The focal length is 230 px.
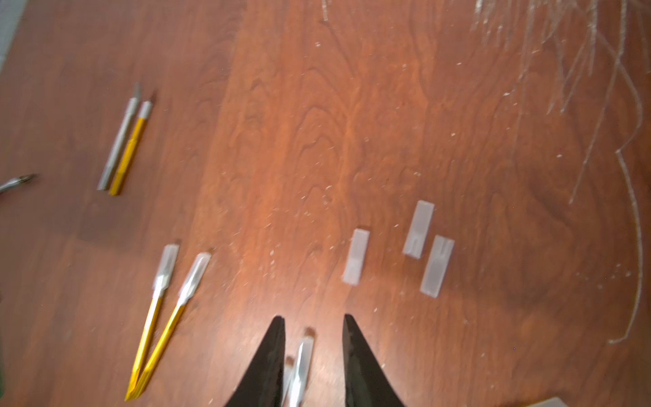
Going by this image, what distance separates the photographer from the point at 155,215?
0.25 meters

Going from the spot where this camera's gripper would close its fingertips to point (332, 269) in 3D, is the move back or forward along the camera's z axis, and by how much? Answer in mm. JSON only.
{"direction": "forward", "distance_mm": 95}

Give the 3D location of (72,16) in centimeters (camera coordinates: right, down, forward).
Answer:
(-39.5, -28.0, 37.2)

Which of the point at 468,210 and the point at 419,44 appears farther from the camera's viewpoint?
the point at 419,44

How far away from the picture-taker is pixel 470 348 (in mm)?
157

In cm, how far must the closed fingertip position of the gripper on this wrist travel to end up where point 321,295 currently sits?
9.7

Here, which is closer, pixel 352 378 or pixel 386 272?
pixel 352 378

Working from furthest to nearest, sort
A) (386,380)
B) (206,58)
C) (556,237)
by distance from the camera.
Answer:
(206,58)
(556,237)
(386,380)

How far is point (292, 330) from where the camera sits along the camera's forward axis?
7.50 inches

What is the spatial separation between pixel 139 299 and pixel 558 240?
1.196 ft

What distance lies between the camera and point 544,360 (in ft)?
0.48

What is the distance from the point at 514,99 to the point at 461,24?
7.7cm

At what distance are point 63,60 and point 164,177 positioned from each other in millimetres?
305

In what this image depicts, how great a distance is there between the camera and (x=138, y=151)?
275 mm

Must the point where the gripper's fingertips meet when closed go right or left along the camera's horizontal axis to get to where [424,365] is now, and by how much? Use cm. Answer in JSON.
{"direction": "right", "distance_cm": 7.8}

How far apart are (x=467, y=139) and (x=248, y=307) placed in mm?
225

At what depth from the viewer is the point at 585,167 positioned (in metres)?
0.16

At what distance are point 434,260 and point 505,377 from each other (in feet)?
0.26

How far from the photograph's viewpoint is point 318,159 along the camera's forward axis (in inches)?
8.29

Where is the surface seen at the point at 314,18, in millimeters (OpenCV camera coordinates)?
(1, -177, 238)

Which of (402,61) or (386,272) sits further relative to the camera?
(402,61)

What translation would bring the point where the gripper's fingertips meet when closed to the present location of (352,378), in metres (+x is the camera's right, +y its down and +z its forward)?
(0.012, 0.004, -0.020)

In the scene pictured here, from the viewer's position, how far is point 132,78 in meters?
0.30

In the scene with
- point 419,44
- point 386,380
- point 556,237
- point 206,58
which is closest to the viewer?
point 386,380

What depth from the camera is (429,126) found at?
7.43 inches

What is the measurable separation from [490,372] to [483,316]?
0.106 ft

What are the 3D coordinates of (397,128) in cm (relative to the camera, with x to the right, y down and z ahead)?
(7.2, -5.7, 19.5)
